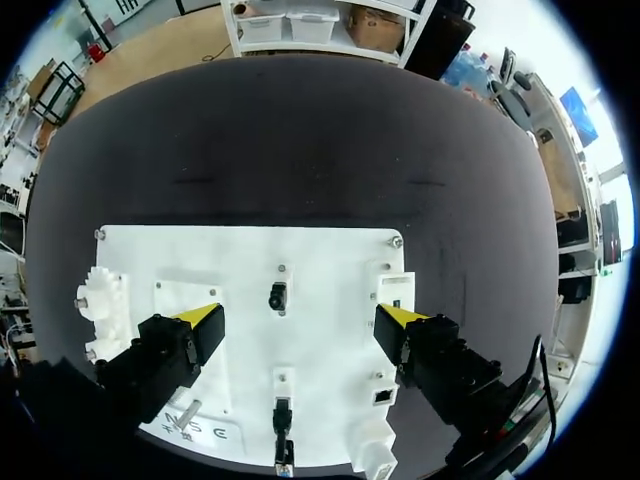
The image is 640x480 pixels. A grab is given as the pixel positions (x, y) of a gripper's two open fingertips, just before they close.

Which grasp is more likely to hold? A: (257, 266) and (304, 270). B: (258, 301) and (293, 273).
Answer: B

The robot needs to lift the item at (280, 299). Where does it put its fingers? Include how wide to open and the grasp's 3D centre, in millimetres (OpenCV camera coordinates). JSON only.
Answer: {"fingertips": [[256, 291], [303, 295]], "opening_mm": 32, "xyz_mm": [-19, 40, 138]}

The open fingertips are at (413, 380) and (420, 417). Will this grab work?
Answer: No

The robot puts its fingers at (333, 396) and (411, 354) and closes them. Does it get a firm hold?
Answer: No

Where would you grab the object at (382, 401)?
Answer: [[352, 390], [402, 387]]

